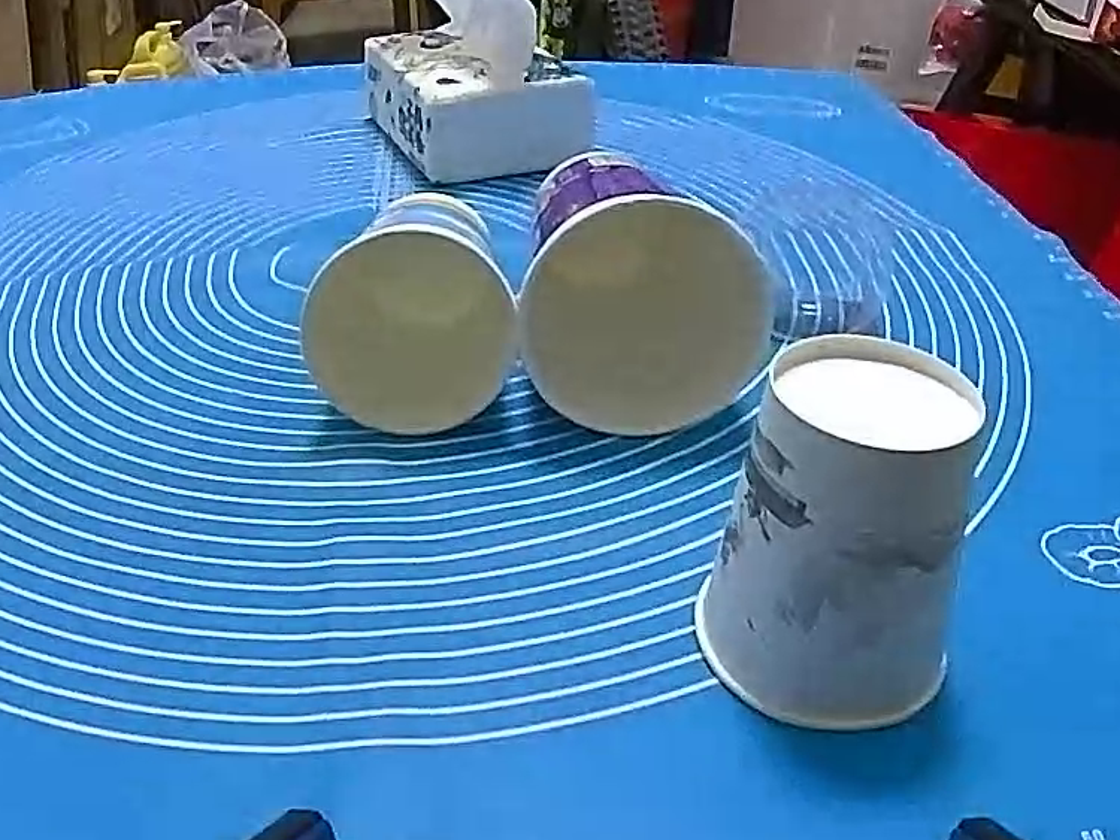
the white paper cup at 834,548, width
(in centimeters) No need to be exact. Something like 6 cm.
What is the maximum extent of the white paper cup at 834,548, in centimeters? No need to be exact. around 10 cm
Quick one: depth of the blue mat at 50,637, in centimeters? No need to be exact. It's 27 cm away.
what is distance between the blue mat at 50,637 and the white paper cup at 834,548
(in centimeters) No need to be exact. Estimated: 21 cm.
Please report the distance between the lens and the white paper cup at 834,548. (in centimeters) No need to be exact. The depth is 25 cm.
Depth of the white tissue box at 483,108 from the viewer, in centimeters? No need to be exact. 51 cm, roughly.
